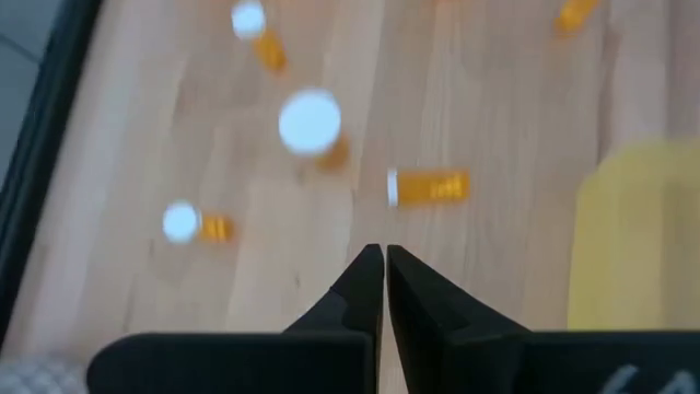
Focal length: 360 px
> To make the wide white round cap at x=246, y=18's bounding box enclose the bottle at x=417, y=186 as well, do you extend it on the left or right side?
right
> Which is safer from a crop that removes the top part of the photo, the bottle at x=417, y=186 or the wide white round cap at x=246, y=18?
the bottle
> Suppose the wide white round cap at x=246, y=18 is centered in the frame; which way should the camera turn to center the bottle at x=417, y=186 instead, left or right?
right
